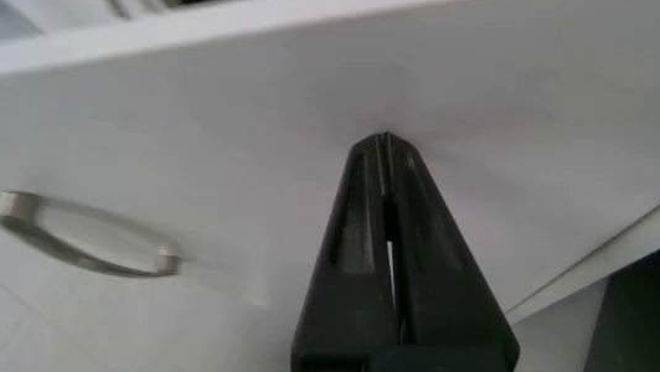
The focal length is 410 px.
**How far away from the viewer does the spot at (x=222, y=99) sit, in inches?**
About 4.7 in.

**The spot at (x=372, y=128) is how far from the camera, in inches?**
About 5.0 in.

**What's the z-distance of the spot at (x=411, y=96) from the camera, in inches?**
About 4.5 in.

**Can you tell how far the spot at (x=510, y=104) is from the camera, in inches?**
About 4.5 in.

**Which of the spot at (x=35, y=263) and the spot at (x=572, y=323) is the camera farther from?**
The spot at (x=35, y=263).

**So how far away from us is the spot at (x=1, y=303) in this picture, in inches?**
About 46.8 in.

